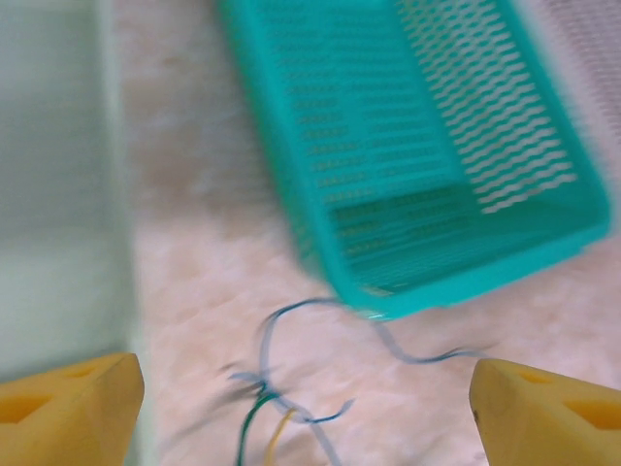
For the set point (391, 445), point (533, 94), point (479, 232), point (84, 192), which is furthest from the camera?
point (479, 232)

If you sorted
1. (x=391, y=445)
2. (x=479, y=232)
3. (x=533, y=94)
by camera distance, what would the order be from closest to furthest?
(x=391, y=445) → (x=533, y=94) → (x=479, y=232)

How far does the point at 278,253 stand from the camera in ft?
0.953

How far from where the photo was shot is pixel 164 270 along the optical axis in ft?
0.842

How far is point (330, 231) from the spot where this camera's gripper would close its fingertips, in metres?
0.104

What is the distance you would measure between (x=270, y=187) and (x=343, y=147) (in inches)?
3.21

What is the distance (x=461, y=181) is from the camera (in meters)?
0.377

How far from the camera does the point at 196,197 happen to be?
0.280 m

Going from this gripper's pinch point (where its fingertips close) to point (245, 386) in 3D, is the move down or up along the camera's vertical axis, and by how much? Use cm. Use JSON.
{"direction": "down", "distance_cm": 6.6}

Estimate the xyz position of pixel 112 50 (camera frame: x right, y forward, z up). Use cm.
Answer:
(-14.6, 28.8, 14.1)

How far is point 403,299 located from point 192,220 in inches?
6.25

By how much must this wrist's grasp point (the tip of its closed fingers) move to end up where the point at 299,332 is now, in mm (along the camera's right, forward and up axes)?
(-4, 184, -36)

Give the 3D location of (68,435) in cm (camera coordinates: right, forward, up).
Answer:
(-4.2, 6.8, -3.6)

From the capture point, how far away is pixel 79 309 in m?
0.229

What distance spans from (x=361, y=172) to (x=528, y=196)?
0.484 ft

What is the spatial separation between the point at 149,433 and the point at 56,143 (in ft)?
0.643

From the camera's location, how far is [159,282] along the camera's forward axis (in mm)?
253

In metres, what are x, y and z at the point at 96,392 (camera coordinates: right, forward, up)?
(-0.042, 0.076, -0.031)

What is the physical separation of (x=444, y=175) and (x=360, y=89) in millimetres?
117

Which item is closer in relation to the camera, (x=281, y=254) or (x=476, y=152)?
(x=281, y=254)

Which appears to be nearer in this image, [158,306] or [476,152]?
[158,306]

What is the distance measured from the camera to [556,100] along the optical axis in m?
0.306

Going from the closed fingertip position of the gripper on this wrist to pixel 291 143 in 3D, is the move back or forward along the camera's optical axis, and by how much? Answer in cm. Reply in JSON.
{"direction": "forward", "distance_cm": 10.3}

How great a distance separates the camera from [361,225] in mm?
322

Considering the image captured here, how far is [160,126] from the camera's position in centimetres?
28.5

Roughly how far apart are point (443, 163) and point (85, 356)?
1.121ft

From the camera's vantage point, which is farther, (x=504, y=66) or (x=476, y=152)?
(x=476, y=152)
